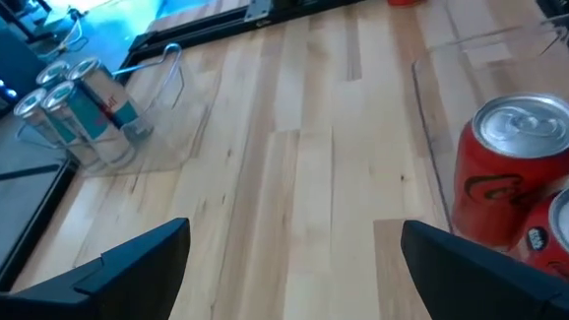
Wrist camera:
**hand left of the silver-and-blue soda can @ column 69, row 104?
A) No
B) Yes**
A) No

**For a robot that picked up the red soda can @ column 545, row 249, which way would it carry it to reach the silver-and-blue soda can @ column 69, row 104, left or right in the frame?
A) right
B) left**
B) left

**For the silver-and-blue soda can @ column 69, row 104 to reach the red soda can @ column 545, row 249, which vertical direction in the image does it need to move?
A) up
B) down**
B) down

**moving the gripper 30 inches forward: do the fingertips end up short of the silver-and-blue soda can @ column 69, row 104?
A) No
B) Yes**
A) No

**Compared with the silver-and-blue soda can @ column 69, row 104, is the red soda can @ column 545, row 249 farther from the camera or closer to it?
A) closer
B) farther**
A) closer

